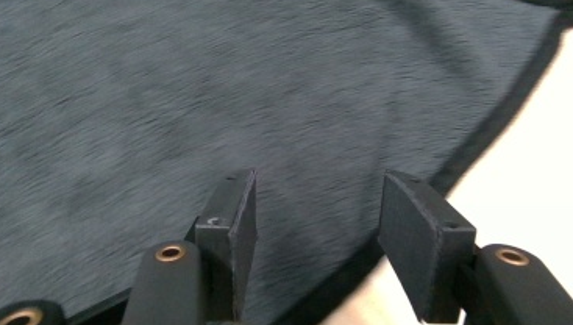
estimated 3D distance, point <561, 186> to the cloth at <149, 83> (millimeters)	182
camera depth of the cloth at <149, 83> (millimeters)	157
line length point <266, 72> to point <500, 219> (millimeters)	117
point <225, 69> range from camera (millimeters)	162
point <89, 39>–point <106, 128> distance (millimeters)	58
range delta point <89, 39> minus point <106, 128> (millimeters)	26
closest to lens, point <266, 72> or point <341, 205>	point <341, 205>
